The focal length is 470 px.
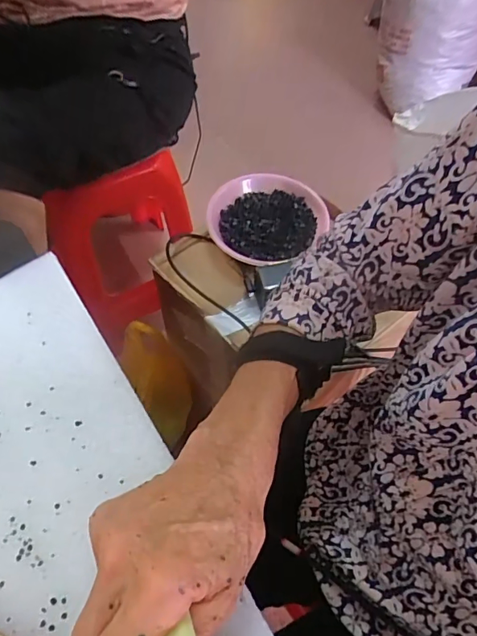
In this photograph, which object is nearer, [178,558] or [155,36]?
[178,558]

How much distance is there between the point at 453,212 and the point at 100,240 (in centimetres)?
132.0

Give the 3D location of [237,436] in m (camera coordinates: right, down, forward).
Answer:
(-0.001, 0.068, 0.254)

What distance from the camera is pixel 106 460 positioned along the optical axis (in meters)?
0.276

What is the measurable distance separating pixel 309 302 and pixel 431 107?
770 millimetres

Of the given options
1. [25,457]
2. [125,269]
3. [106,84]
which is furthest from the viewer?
[125,269]

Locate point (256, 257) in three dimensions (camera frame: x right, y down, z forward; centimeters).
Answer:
(2.5, -8.7, 73.0)

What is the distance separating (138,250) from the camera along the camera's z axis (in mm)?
1469

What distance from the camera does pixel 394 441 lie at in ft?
1.107

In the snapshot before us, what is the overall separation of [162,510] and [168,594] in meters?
0.039

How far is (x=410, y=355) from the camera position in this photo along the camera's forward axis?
355 millimetres

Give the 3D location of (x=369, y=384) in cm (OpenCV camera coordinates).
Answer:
(12.5, 6.7, 44.8)

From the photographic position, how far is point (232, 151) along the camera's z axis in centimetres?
195.5

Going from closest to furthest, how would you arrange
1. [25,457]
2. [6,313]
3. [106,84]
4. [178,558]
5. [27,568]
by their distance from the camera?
1. [178,558]
2. [27,568]
3. [25,457]
4. [6,313]
5. [106,84]

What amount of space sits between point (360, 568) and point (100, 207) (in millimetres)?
828

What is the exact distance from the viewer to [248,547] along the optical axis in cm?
21.6

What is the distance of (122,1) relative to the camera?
0.738 m

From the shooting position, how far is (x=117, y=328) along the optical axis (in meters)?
1.226

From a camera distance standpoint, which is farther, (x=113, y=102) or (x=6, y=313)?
(x=113, y=102)

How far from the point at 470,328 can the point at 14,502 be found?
281mm

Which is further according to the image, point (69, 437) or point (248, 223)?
point (248, 223)

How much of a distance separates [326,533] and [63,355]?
0.261 m

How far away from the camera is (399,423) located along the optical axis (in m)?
0.322
